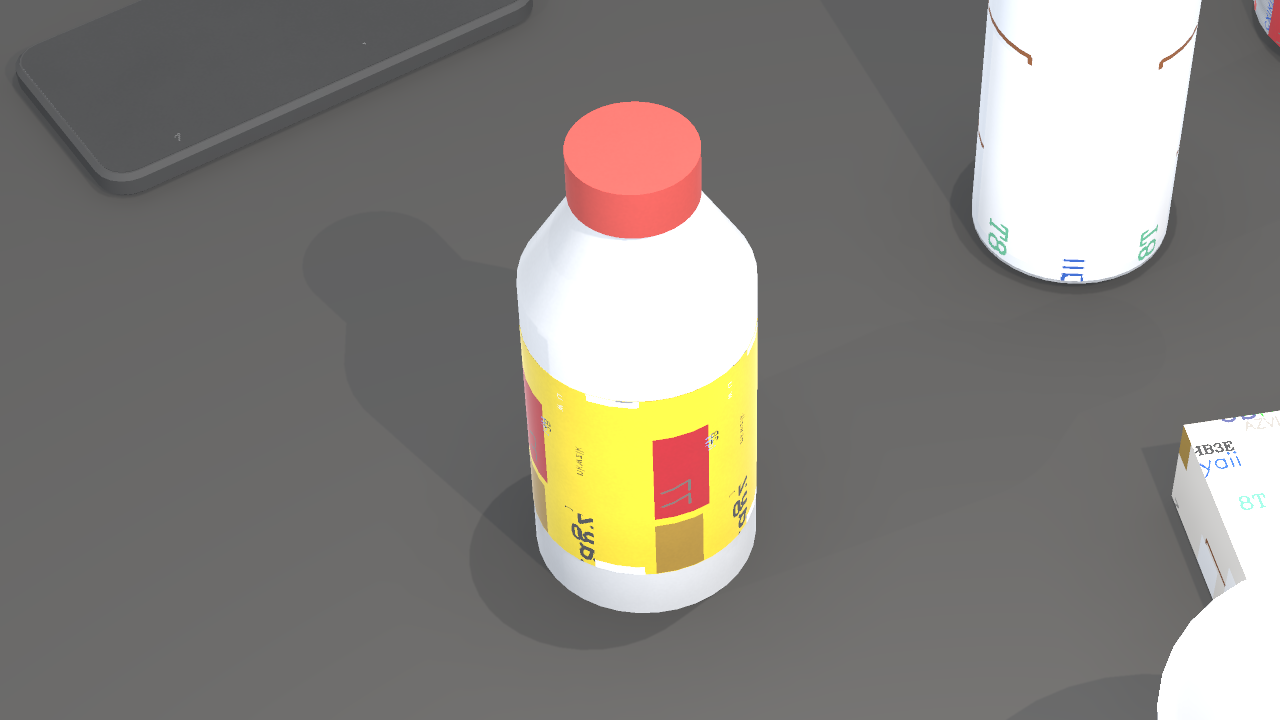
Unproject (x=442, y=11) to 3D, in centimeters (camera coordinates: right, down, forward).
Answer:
(-5.8, -10.2, 84.5)

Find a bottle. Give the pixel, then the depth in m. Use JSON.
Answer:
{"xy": [640, 369], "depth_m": 0.637}

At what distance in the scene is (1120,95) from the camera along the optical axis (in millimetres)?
719

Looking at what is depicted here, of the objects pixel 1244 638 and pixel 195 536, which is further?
pixel 195 536

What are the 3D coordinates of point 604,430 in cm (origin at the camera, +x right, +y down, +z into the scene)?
(-0.8, 1.6, 65.3)

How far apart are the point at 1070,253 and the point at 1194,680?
0.701 feet

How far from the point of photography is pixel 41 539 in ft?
2.366

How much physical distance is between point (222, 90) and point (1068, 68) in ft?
0.823

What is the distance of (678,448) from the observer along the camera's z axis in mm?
658

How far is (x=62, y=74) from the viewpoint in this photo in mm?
830

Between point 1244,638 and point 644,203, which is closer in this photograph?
point 1244,638

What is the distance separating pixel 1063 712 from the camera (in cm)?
67.7

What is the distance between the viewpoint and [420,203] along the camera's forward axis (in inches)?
31.54

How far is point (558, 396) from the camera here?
2.144 feet

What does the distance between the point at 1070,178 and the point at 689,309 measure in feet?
0.491

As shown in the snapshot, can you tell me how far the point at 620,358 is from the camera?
25.01 inches

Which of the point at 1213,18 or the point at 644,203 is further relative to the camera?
the point at 1213,18

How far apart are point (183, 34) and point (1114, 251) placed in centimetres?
27.9
